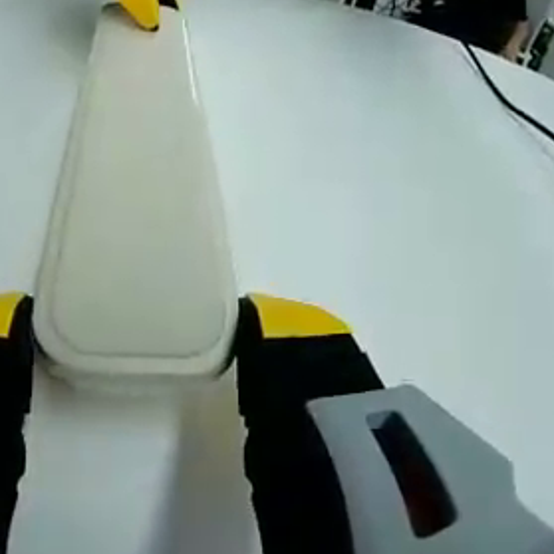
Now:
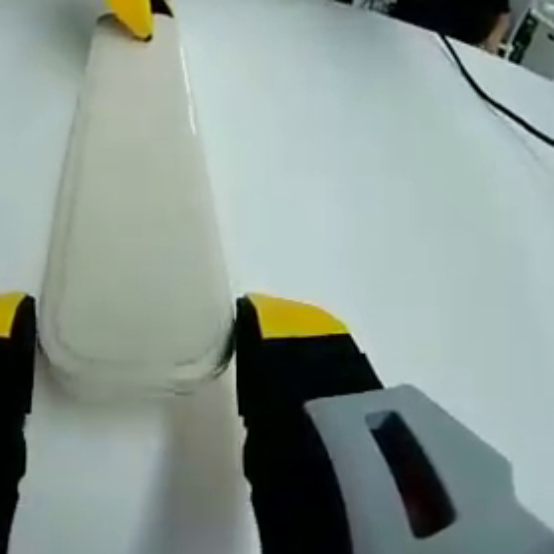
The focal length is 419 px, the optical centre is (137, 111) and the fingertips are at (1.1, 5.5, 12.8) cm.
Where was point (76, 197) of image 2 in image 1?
[73, 193]
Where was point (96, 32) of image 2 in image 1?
[100, 20]
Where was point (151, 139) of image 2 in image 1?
[154, 134]
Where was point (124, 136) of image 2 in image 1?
[125, 128]
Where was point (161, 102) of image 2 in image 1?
[166, 94]
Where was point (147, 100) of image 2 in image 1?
[151, 92]
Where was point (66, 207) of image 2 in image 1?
[63, 204]
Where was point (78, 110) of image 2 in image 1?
[78, 103]
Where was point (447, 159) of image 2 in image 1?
[471, 169]
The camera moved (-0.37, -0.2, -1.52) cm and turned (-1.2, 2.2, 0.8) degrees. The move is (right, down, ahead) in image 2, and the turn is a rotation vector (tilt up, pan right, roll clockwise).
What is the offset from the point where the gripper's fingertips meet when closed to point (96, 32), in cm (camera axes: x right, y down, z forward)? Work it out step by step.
In image 1: (100, 20)
Lens distortion: too large to triangulate
Depth: about 25.5 cm
Right of the camera = (x - centre x) * depth / focal length = (96 - 137) * 25.5 / 419 = -2.5 cm
Down from the camera = (y - centre y) * depth / focal length = (32 - 111) * 25.5 / 419 = -4.8 cm
Offset = (right, down, depth) - fingertips = (-2.5, -4.8, 25.5) - (1.1, 5.5, 12.8) = (-3.6, -10.3, 12.7) cm
Would closing now pinch that exact spot? no
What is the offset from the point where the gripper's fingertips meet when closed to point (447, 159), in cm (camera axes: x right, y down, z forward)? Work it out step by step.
In image 1: (471, 169)
Lens distortion: too large to triangulate
Depth: about 25.4 cm
Right of the camera: about 23.7 cm
Down from the camera: about 3.7 cm
Offset = (right, down, depth) - fingertips = (23.7, 3.7, 25.4) - (1.1, 5.5, 12.8) = (22.6, -1.8, 12.6) cm
Would closing now pinch that exact spot? no
